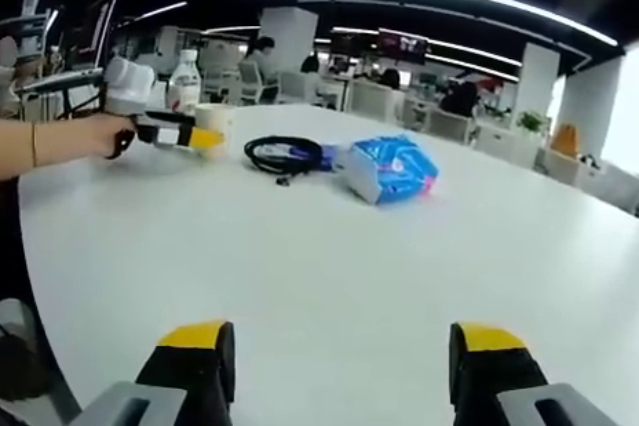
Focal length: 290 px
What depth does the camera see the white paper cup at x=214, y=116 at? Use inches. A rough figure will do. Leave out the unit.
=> 17
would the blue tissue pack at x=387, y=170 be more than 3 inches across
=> yes
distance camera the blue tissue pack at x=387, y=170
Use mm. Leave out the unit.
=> 404
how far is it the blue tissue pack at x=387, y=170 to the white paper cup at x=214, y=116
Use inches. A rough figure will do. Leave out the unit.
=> 11
